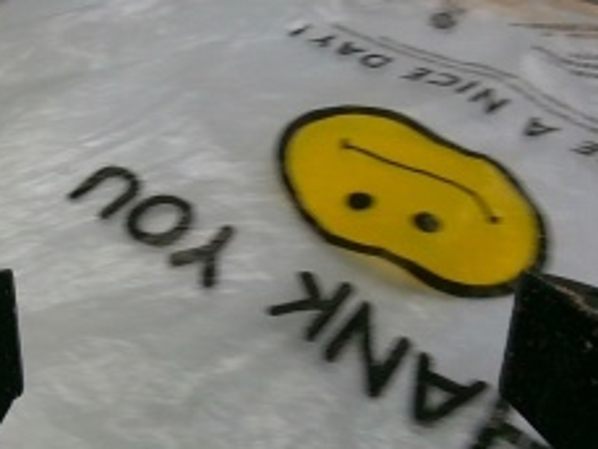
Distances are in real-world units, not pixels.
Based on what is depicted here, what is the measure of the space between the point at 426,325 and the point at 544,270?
0.186 feet

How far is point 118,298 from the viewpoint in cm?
19.2

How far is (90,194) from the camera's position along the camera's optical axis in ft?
0.73

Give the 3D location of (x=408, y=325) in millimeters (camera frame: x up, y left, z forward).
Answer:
(-35, -37, 205)

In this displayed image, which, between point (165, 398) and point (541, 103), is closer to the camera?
point (165, 398)

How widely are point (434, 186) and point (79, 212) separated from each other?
0.15 meters

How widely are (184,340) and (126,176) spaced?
0.270ft

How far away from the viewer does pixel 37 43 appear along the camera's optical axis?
0.29 m

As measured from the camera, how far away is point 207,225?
0.722 feet

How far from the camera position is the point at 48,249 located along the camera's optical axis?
20.1 cm

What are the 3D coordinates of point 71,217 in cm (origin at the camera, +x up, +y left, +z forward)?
(0.3, 8.9, 21.3)

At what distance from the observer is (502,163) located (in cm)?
26.8

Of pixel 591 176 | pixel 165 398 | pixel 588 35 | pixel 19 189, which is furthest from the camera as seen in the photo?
pixel 588 35

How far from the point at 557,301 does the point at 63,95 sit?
0.783 feet

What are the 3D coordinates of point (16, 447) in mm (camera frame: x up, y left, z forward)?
(-65, 82, 152)

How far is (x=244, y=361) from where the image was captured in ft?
0.61

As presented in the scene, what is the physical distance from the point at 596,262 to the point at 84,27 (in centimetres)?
26.9

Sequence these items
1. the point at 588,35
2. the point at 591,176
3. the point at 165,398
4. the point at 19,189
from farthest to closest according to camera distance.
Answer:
the point at 588,35
the point at 591,176
the point at 19,189
the point at 165,398

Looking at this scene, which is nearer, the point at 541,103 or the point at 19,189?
the point at 19,189

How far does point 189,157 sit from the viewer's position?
0.802 ft

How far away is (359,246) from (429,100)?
10.3 cm

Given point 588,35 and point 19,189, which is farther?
point 588,35

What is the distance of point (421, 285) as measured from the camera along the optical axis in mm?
217
